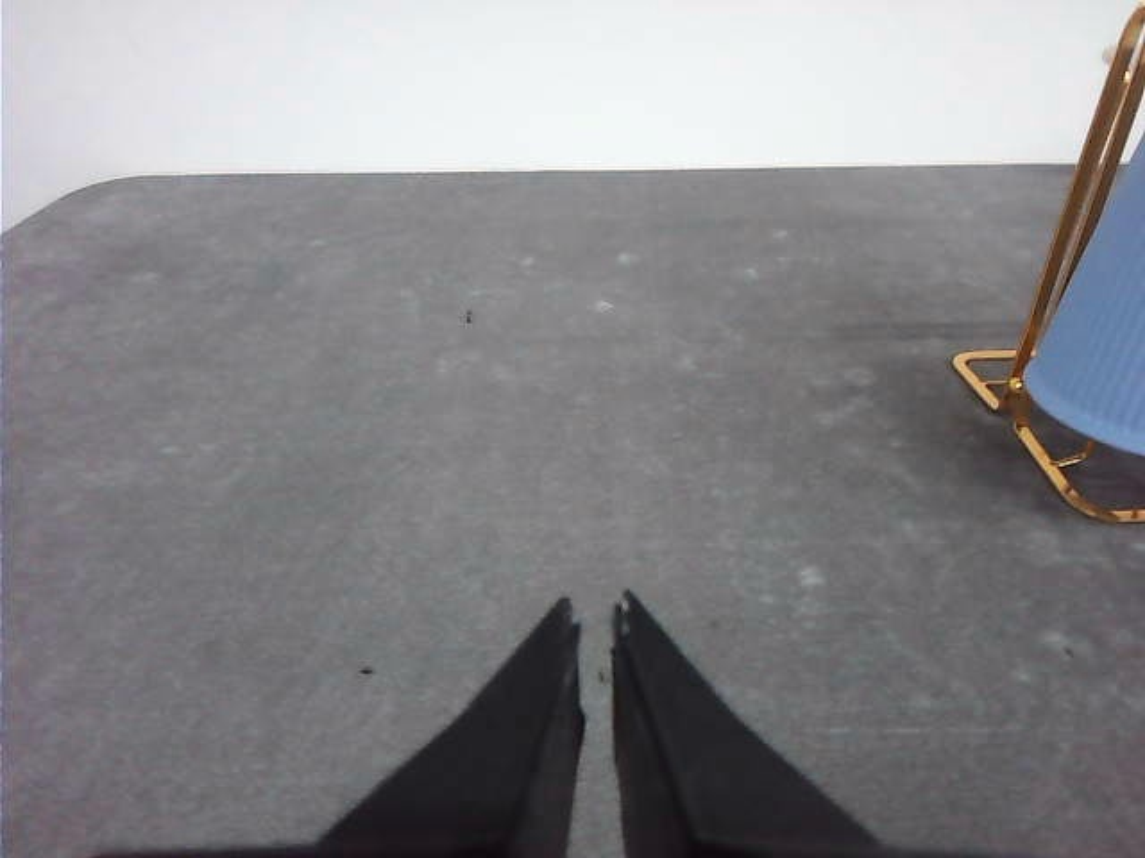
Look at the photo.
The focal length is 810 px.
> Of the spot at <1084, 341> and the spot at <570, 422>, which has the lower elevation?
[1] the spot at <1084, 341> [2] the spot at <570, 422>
[2]
